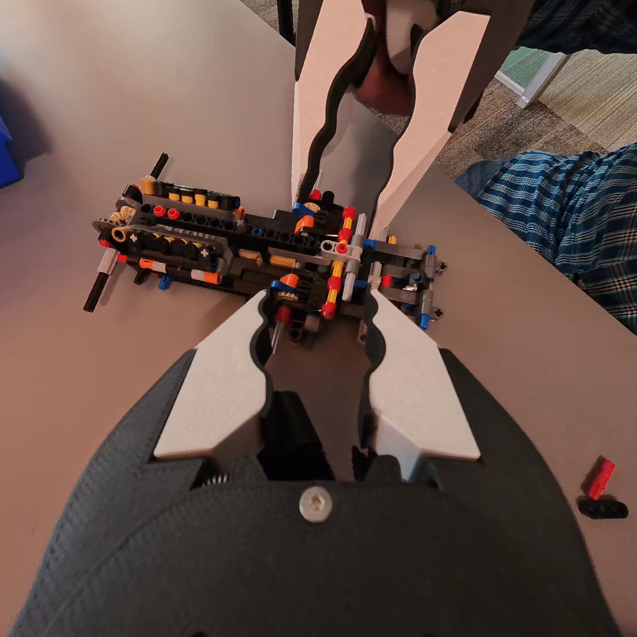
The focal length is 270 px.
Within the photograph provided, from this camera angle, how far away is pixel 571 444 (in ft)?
0.508

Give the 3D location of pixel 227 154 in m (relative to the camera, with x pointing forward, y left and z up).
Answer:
(0.206, 0.070, 0.126)

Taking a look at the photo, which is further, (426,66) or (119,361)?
(119,361)

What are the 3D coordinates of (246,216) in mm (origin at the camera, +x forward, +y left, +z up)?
(175, 47, 67)

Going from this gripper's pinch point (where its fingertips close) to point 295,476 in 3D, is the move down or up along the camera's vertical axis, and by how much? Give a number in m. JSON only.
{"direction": "down", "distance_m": 0.101}

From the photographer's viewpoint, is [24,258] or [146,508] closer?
[146,508]

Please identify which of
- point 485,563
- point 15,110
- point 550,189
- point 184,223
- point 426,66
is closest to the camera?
point 485,563

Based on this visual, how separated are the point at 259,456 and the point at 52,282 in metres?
0.172

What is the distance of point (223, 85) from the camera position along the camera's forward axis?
8.90 inches

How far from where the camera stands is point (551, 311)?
0.584 feet

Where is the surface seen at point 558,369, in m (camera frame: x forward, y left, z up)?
(0.167, -0.150, -0.032)

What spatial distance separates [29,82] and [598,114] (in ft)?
6.718

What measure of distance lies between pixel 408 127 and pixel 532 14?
0.168 metres

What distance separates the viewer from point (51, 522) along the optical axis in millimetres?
135

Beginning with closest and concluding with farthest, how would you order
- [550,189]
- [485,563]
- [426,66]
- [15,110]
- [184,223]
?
[485,563] < [426,66] < [184,223] < [15,110] < [550,189]

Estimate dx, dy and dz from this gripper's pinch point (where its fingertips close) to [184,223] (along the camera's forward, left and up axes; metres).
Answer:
(-0.002, 0.075, 0.038)

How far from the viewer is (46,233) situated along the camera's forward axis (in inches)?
7.13

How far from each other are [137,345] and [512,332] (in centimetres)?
23.6

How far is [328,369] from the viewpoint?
163 millimetres

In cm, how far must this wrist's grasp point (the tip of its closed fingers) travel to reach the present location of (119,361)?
12.6

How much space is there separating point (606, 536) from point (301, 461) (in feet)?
0.549

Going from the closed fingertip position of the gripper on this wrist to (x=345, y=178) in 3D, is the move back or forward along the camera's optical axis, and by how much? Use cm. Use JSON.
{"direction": "forward", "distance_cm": 5.2}

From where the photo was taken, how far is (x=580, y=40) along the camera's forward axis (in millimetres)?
210

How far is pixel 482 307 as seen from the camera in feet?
0.582

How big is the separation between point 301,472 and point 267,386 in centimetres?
9.4

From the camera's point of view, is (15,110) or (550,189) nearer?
(15,110)

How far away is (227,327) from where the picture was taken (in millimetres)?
102
